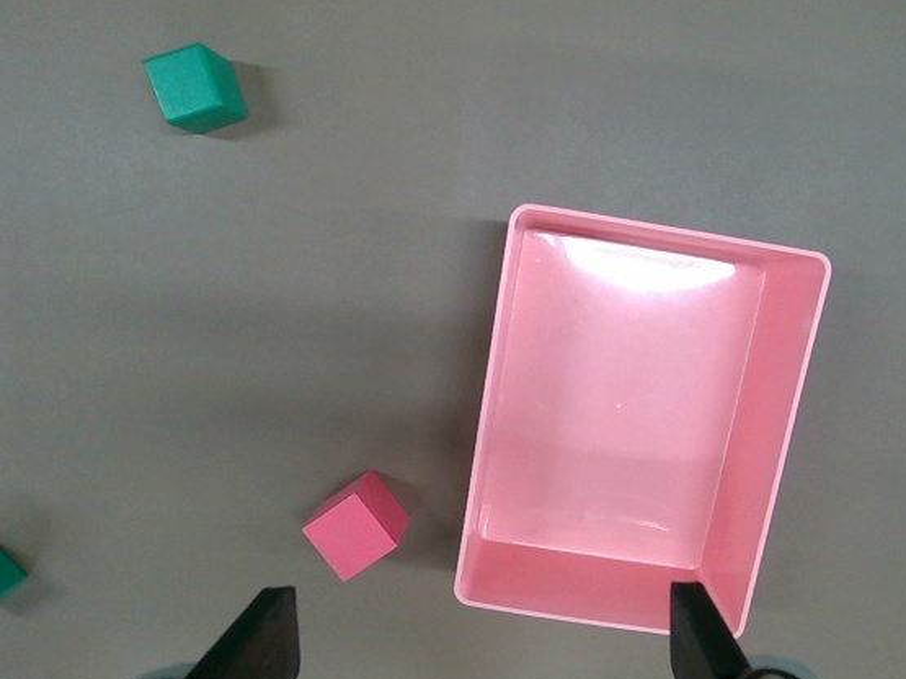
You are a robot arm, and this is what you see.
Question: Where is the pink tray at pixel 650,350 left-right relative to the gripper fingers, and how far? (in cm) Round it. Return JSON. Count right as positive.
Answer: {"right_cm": 13}

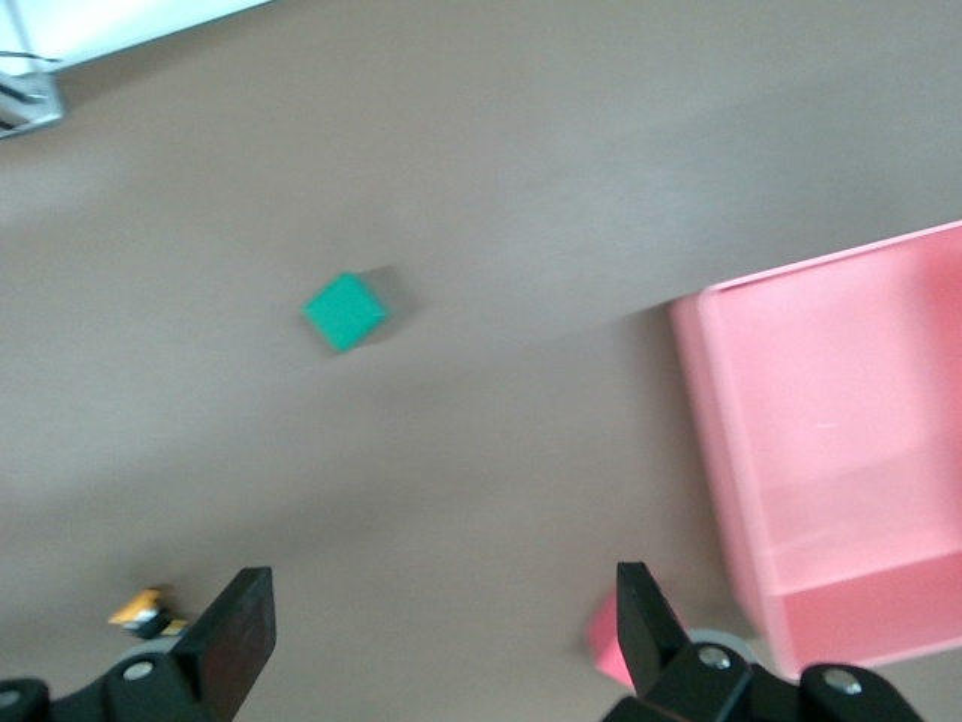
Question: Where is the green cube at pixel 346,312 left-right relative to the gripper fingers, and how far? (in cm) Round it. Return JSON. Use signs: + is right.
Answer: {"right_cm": -10}

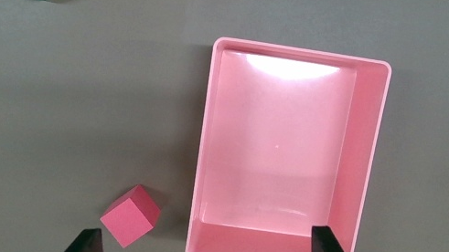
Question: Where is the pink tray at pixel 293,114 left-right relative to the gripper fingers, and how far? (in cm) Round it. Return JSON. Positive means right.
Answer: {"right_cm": 12}

